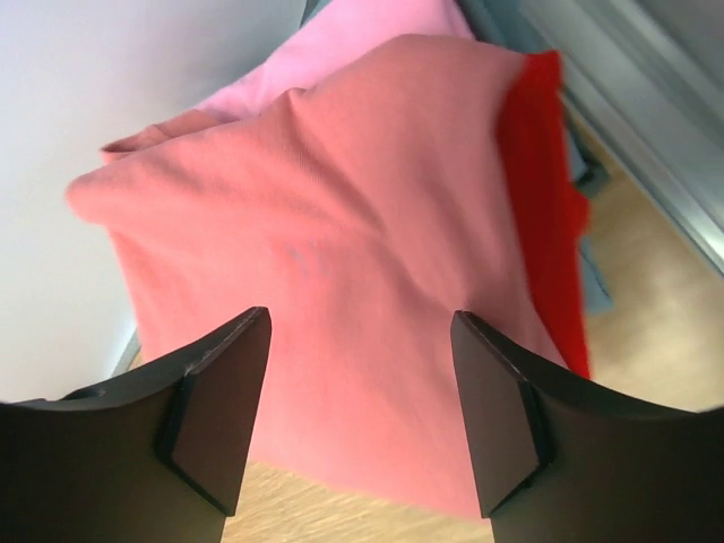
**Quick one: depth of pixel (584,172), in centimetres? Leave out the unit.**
23.0

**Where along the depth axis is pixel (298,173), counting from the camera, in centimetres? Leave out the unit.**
18.0

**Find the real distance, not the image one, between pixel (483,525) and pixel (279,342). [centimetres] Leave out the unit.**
24.0

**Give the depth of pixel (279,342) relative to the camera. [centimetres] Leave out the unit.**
21.3

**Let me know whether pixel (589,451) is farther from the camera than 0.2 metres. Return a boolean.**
false

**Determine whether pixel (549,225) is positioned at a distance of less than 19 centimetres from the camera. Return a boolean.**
true

